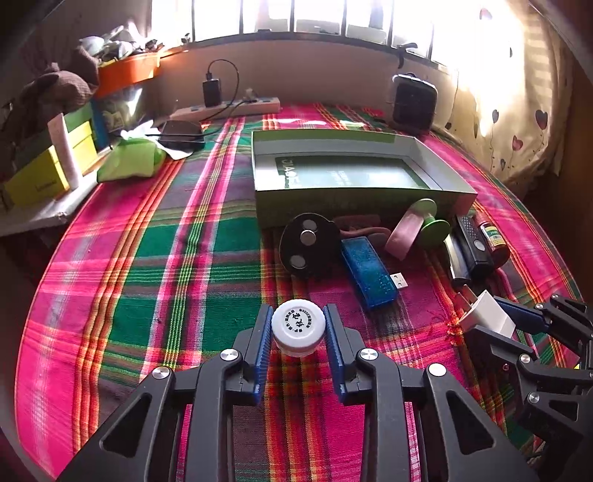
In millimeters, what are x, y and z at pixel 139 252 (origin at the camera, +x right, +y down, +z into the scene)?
(-133, 0, 163)

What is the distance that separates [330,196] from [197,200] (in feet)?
0.432

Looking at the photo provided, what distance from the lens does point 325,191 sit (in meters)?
0.163

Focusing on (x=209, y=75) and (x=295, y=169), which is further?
(x=209, y=75)

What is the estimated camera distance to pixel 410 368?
0.070 m

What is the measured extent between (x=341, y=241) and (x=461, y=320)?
0.105 m

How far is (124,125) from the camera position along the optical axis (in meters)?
0.385

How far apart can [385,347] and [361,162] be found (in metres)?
0.232

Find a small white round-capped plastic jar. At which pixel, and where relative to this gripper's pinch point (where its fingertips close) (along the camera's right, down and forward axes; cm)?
[298,326], offset (0.2, 0.0, -2.9)

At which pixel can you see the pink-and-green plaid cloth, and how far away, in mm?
[167,260], 159 mm

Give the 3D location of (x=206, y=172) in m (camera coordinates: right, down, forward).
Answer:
(-0.107, -0.096, 0.248)

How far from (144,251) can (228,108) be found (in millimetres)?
394

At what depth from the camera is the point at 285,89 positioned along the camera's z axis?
0.514 meters

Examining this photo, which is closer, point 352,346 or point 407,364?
point 352,346

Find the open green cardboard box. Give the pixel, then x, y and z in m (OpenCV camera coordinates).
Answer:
(356, 202), at (0.048, -0.039, 0.176)

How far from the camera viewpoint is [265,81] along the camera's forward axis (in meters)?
0.491

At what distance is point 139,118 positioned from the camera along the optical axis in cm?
41.8

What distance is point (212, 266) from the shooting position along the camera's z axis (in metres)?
0.157

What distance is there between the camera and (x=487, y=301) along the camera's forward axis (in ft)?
0.376
